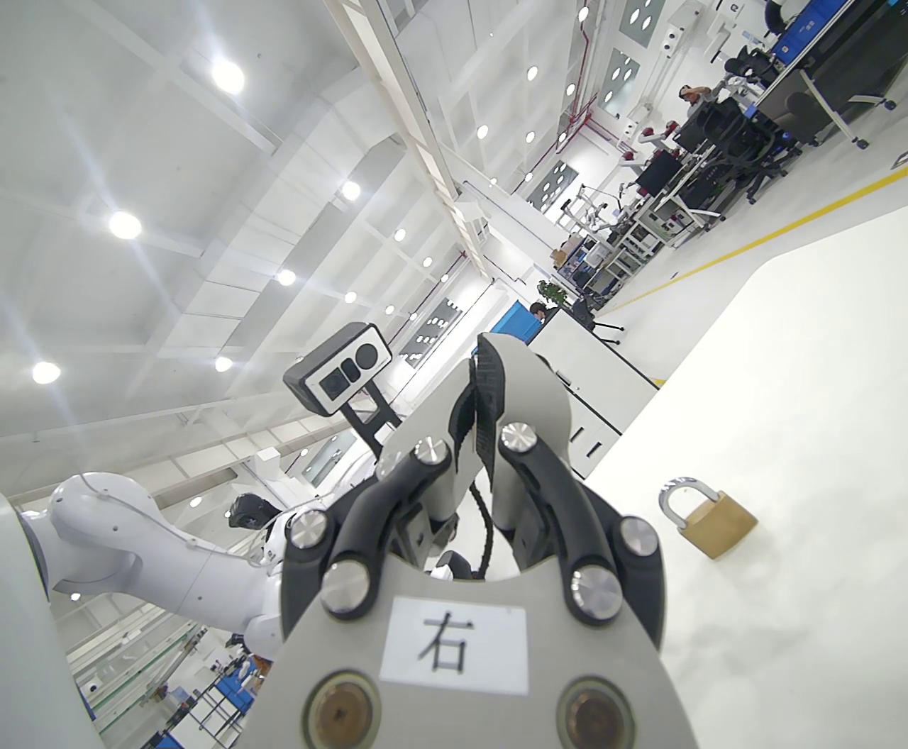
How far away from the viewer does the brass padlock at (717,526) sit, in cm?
23 cm.
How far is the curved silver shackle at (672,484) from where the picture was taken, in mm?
244 mm.
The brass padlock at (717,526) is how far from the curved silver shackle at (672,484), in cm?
4 cm.
